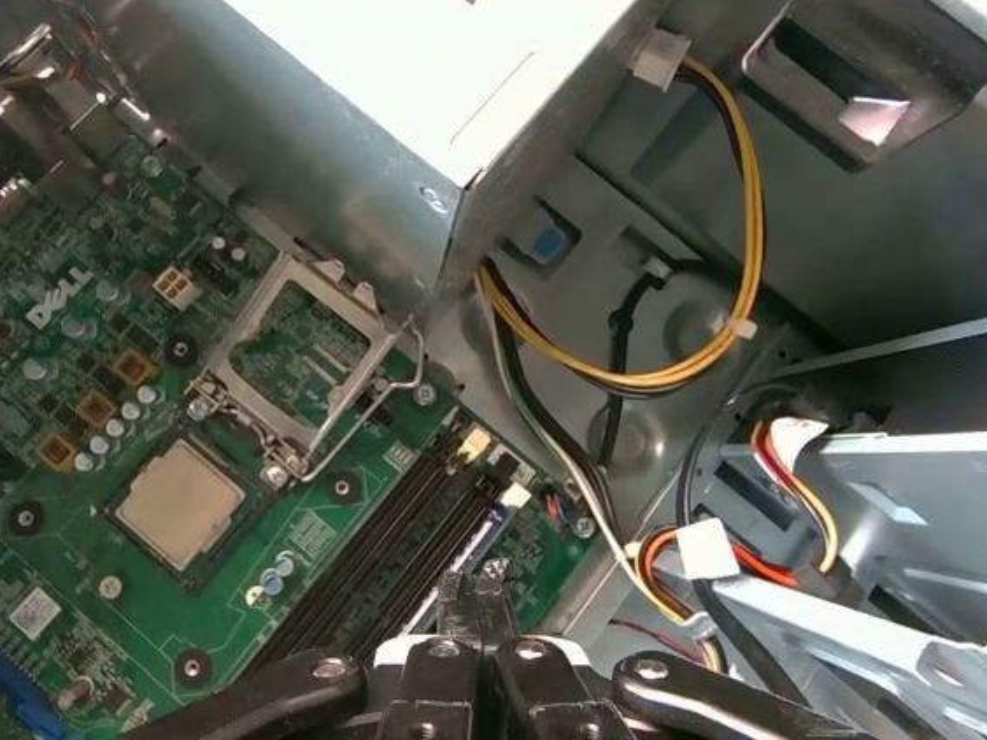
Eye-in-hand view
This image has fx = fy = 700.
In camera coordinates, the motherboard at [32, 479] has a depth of 23 cm.
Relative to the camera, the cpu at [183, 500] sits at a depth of 23 cm.
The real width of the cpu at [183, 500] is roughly 3 cm.
